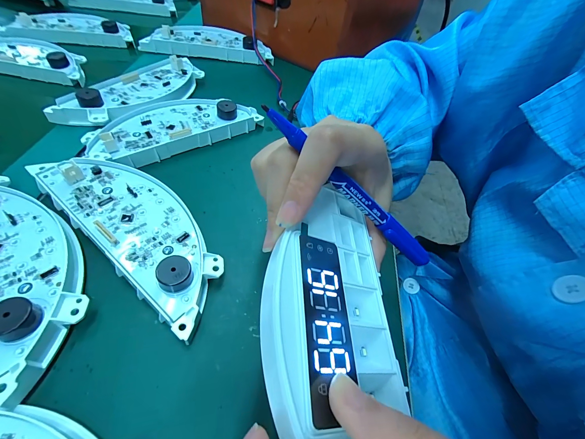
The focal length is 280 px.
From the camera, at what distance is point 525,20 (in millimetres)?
223

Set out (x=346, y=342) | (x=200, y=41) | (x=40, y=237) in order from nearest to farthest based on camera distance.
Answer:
(x=346, y=342)
(x=40, y=237)
(x=200, y=41)

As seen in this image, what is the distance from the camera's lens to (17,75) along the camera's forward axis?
35.3cm

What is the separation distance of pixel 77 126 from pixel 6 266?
0.545 feet

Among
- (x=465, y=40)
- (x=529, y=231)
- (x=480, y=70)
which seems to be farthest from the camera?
(x=465, y=40)

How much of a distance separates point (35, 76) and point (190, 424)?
44.3 cm

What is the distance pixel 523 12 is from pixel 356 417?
31.6 centimetres

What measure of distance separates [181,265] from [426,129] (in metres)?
0.202

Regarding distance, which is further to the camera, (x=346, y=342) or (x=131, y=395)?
(x=131, y=395)

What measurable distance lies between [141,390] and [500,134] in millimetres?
356

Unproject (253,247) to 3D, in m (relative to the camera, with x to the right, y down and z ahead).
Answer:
(-0.031, 0.022, 0.222)

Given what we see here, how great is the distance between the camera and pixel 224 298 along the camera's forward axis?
0.195 meters

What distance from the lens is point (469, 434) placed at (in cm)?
27.0

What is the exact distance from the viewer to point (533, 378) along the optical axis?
0.207 meters

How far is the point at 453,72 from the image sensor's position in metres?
0.280

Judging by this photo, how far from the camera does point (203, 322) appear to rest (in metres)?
0.183

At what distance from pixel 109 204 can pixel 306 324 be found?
0.180 m

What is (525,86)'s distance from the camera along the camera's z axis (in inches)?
9.03

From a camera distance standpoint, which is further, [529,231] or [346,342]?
[529,231]

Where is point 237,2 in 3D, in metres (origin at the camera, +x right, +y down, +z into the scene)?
(-0.096, -0.376, 0.480)

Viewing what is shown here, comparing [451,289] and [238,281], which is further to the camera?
[451,289]

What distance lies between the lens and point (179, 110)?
298 millimetres

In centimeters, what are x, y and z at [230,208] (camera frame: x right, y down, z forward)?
(-5.5, -1.0, 24.6)
